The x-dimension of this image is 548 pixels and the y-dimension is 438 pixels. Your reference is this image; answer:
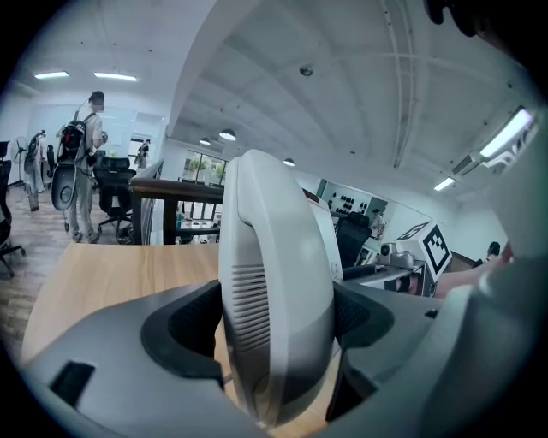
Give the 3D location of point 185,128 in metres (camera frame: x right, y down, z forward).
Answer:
(-3.691, -3.873, 4.189)

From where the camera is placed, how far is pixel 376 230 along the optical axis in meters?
4.115

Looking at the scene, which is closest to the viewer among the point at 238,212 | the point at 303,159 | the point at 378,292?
the point at 378,292

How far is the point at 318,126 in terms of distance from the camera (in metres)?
3.622

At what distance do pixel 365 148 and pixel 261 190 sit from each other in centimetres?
541.7

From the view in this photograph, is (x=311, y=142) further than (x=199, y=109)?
Yes

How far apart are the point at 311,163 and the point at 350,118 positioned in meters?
3.064

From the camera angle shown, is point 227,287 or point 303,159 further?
point 303,159

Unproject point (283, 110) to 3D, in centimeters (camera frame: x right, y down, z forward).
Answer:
(34.4, -337.3, 328.7)

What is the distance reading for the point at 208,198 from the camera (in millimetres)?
583

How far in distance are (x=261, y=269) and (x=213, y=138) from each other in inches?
273.29

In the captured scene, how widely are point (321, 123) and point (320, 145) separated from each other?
1.325 m

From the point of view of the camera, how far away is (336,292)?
0.219ft

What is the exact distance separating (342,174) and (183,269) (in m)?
5.999

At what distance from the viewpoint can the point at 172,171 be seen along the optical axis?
4847mm

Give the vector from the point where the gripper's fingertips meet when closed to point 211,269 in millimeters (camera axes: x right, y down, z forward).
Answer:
(-242, 140, 345)

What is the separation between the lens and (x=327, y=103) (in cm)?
254.6

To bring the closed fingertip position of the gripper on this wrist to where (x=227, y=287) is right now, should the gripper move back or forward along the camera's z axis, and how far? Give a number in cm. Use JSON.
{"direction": "back", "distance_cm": 3.9}

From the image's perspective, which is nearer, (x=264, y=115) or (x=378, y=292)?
(x=378, y=292)

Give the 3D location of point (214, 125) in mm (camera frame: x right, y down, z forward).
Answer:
(-2320, -3789, 4238)

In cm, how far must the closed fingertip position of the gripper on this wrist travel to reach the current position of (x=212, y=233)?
68.4

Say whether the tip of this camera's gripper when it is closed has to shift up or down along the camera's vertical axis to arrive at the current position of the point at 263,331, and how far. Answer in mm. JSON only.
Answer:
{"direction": "down", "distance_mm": 18}

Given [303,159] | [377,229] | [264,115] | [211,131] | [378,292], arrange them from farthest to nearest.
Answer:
[303,159] > [211,131] > [377,229] > [264,115] > [378,292]

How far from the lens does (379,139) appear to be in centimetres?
282.4

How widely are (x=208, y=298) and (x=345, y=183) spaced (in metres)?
5.992

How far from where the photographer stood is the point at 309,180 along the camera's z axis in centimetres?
625.3

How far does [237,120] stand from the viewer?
3.968 meters
